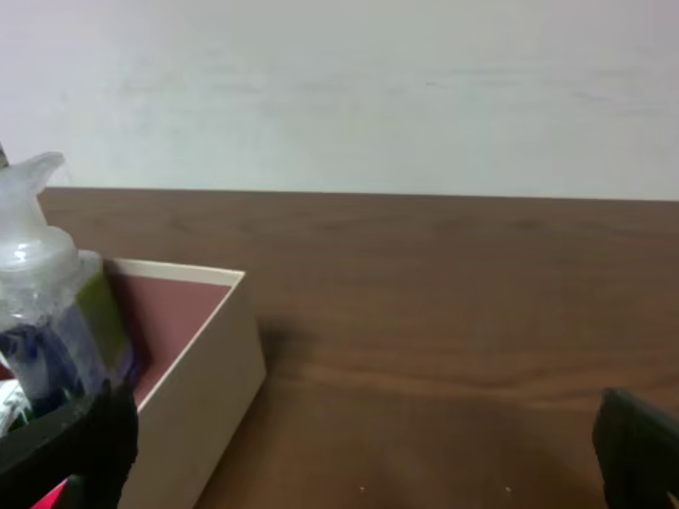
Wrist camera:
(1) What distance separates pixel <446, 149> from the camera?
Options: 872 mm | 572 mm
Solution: 572 mm
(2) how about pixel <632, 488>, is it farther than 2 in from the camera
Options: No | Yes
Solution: Yes
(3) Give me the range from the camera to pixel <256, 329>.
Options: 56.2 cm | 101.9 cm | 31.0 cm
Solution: 31.0 cm
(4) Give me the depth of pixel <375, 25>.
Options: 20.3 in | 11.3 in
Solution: 20.3 in
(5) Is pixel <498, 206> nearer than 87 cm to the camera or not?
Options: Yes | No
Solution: Yes
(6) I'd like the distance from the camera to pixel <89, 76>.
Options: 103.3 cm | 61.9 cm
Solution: 61.9 cm
